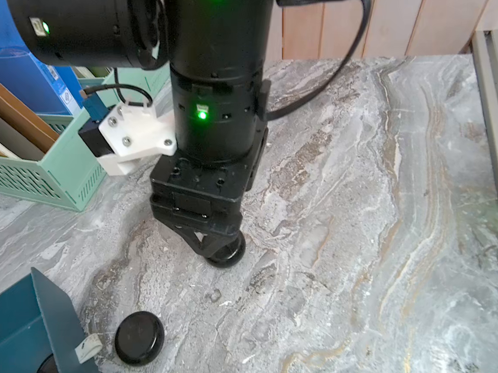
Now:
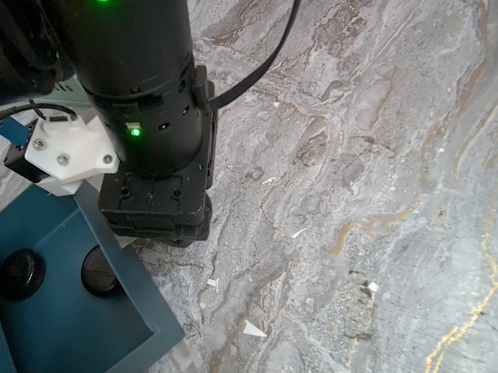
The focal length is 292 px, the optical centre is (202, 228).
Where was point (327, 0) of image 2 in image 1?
[280, 152]
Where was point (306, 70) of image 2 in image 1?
[262, 207]
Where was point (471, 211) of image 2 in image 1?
[392, 354]
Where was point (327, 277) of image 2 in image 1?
out of view
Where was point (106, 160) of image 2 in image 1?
moved
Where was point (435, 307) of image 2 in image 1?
out of view
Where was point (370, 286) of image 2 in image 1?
out of view
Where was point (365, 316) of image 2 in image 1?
out of view
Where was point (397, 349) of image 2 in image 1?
out of view
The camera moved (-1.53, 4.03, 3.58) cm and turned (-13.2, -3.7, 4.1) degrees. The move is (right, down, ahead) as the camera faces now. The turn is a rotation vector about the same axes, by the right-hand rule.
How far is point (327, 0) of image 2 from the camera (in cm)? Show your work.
In image 1: (280, 152)
Lens distortion: small, but non-square pixels can throw off triangulation
Depth ~ 30.8 cm
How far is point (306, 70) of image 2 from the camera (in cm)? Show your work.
In image 1: (262, 207)
Lens distortion: small, but non-square pixels can throw off triangulation
Depth ~ 28.9 cm
